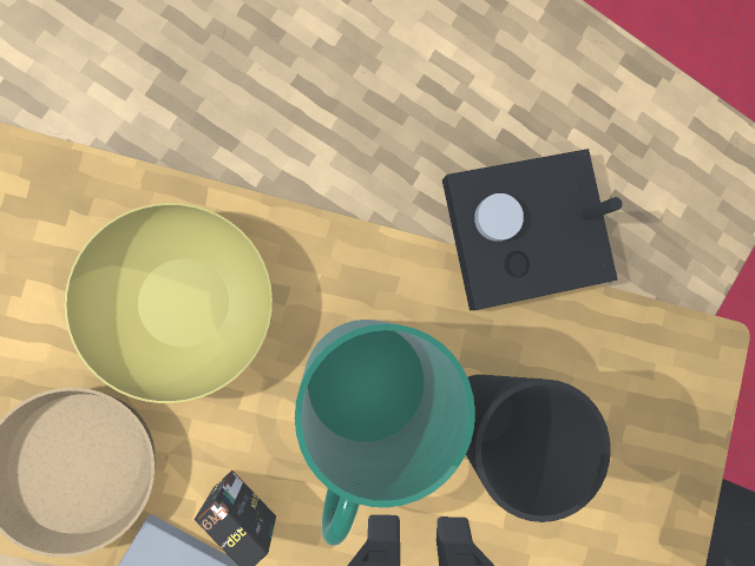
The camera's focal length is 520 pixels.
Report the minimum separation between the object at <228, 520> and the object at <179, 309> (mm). 53 mm
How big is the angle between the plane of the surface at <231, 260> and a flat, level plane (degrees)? 31 deg
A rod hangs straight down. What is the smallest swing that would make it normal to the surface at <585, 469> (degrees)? 84 deg
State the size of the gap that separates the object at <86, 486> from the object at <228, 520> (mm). 32 mm
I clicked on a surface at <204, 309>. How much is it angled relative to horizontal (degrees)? 0 deg
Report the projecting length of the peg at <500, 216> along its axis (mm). 8 mm
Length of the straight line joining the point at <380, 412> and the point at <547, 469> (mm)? 108 mm
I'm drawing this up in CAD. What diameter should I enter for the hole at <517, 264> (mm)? 18 mm
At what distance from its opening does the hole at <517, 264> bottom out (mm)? 6 mm
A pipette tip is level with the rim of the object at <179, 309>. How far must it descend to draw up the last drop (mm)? 30 mm
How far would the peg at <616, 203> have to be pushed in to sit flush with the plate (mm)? 35 mm
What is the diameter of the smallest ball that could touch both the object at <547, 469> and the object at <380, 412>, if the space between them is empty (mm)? 5 mm
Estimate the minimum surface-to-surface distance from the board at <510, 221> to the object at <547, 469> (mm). 42 mm
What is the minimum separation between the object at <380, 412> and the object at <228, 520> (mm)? 32 mm
